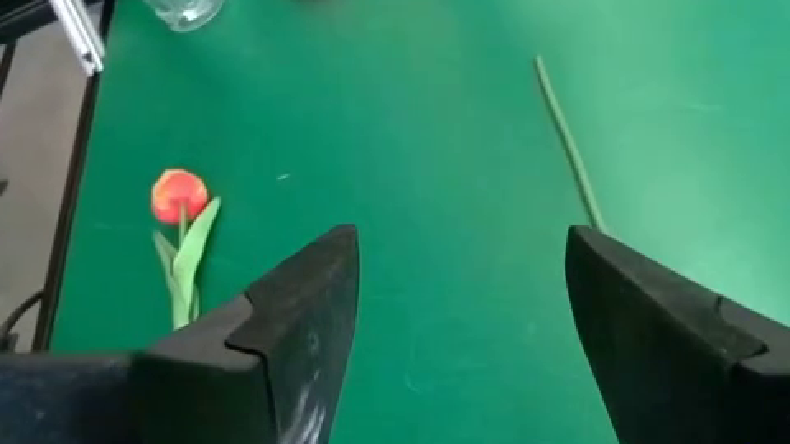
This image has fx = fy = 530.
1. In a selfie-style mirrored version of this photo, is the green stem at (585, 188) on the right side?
no
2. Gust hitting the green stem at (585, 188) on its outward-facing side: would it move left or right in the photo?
left
